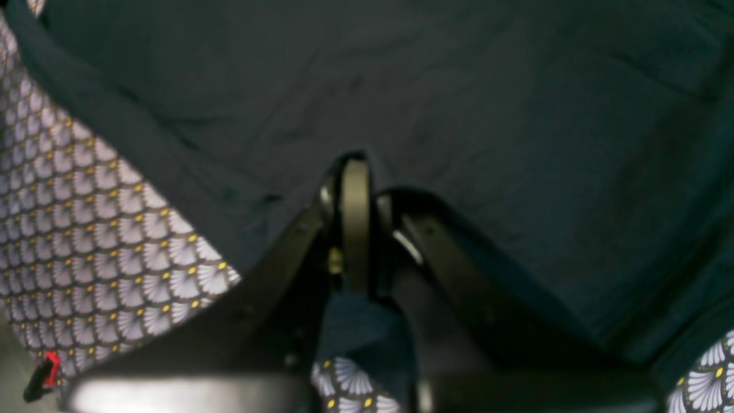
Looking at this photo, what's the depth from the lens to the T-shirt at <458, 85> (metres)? about 0.225 metres
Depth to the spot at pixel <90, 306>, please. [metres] about 0.278 metres
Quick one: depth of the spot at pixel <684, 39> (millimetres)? about 198 millimetres
